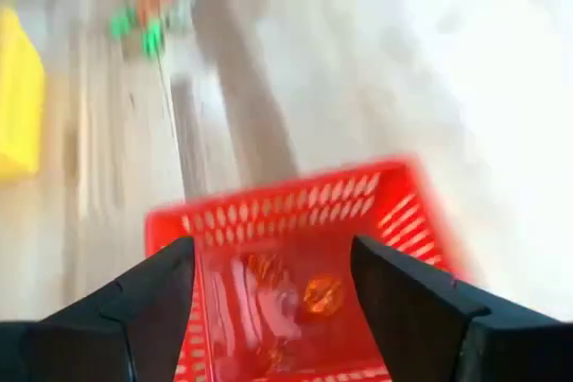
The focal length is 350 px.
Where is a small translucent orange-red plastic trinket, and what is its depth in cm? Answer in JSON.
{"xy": [325, 293], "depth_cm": 21.9}
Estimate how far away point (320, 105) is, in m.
0.28
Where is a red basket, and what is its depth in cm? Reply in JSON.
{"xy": [296, 219], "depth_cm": 22.5}
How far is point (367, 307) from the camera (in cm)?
9.3
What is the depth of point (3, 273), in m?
0.26
